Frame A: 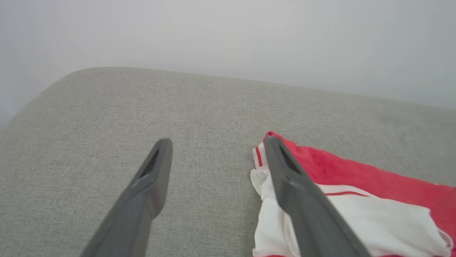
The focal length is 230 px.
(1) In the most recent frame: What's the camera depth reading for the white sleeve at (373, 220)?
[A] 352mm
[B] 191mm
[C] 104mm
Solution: [B] 191mm
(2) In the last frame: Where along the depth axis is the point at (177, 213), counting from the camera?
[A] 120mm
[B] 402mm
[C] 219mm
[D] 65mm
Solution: [C] 219mm
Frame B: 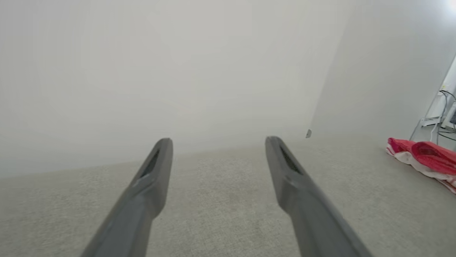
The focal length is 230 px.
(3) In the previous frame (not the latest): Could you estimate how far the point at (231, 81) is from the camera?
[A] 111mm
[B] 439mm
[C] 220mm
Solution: [B] 439mm
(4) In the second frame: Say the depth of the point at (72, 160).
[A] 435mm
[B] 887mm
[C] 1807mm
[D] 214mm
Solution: [A] 435mm
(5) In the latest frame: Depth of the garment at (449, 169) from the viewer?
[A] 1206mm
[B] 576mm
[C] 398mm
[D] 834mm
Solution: [C] 398mm
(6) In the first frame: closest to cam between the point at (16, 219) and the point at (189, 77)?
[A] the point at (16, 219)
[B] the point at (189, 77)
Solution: [A] the point at (16, 219)
